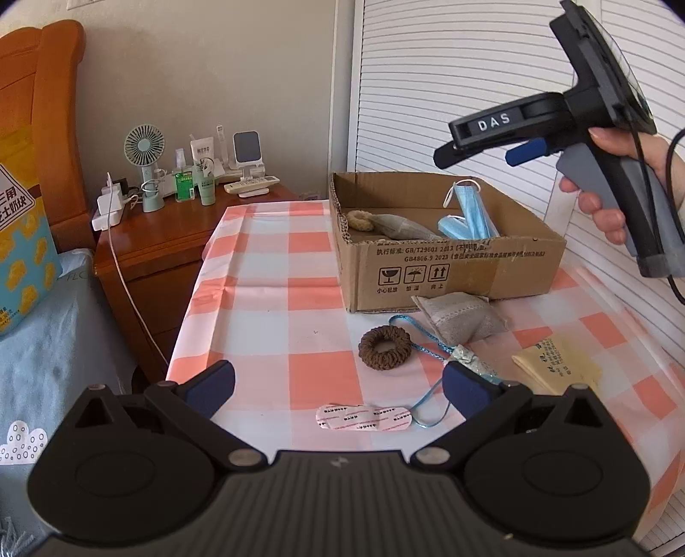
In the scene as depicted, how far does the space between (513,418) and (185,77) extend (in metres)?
1.005

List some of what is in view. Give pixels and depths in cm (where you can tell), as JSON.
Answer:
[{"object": "counter", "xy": [266, 300], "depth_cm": 32.0}, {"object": "blue string", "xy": [422, 348]}, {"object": "yellow packet", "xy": [556, 363], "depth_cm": 24.9}, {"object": "brown hair ring", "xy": [385, 345]}]

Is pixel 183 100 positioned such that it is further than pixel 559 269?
Yes

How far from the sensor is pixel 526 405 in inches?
2.95

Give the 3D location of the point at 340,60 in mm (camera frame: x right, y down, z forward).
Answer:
(6, -761, 873)

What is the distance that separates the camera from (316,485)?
52 mm

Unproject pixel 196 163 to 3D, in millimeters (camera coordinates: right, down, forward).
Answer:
(-312, -272, 613)

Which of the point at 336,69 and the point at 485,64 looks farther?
the point at 336,69

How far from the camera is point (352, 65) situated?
0.889 m

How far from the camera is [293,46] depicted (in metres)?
0.788

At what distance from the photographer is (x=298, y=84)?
873mm

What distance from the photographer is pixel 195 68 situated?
2.244 ft

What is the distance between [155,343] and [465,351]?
61.4 cm

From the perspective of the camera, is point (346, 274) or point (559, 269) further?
point (559, 269)

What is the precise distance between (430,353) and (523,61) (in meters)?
0.619

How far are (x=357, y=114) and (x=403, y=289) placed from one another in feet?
2.930

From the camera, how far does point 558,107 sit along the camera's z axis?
134 mm

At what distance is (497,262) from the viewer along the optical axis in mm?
293
